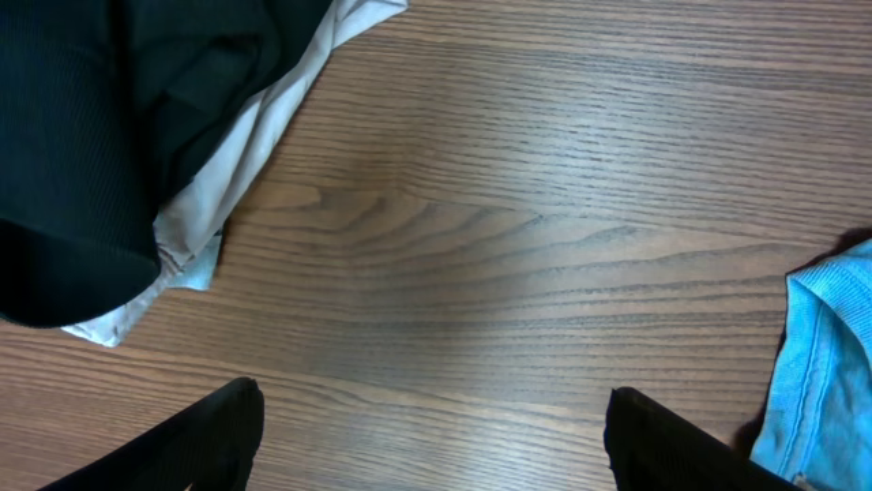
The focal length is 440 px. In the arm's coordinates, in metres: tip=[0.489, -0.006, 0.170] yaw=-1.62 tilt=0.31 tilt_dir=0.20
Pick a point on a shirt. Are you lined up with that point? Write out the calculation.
Shirt: at (831, 368)
Going straight down, the gripper lands at: (458, 258)
Error right in the image: about 0.217 m
Error up in the image: about -0.059 m
Image right, in the arm's axes = (cos(yaw), sin(yaw)) = (cos(-1.62), sin(-1.62)) = (-0.049, -0.999)
Image up, in the arm's axes = (-sin(yaw), cos(yaw)) = (0.999, -0.049)
Move = error right * image right + error up * image up = 0.217 * (-0.049, -0.999) + (-0.059) * (0.999, -0.049) = (-0.070, -0.214) m
Target = tip + move = (0.489, -0.006) + (-0.070, -0.214) = (0.419, -0.220) m
Length of the move = sqrt((-0.070)^2 + (-0.214)^2) = 0.225 m
Lined up (within 0.02 m)? 0.225 >= 0.02, so no
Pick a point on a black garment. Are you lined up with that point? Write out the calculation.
Black garment: at (94, 137)
Going straight down, the gripper lands at: (458, 258)
Error right in the image: about -0.115 m
Error up in the image: about 0.059 m
Image right, in the arm's axes = (cos(yaw), sin(yaw)) = (cos(-1.62), sin(-1.62)) = (-0.049, -0.999)
Image up, in the arm's axes = (-sin(yaw), cos(yaw)) = (0.999, -0.049)
Move = error right * image right + error up * image up = -0.115 * (-0.049, -0.999) + 0.059 * (0.999, -0.049) = (0.065, 0.112) m
Target = tip + move = (0.489, -0.006) + (0.065, 0.112) = (0.554, 0.106) m
Length of the move = sqrt(0.065^2 + 0.112^2) = 0.129 m
Lined up (within 0.02 m)? 0.129 >= 0.02, so no
